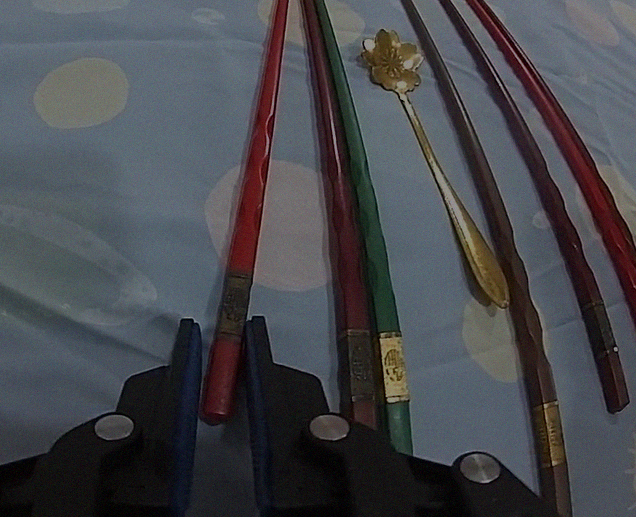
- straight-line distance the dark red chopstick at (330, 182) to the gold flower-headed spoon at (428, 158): 1.6 inches.
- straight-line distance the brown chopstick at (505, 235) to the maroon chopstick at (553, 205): 1.3 inches.
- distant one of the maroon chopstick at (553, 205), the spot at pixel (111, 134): The maroon chopstick at (553, 205).
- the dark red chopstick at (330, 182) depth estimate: 6.2 inches.
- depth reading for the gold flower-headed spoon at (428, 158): 6.8 inches.
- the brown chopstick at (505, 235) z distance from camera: 6.5 inches.
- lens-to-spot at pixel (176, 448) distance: 3.1 inches.
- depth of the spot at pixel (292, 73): 7.0 inches.
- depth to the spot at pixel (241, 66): 6.8 inches.
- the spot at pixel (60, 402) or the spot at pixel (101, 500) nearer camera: The spot at pixel (101, 500).
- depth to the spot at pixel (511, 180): 7.1 inches.
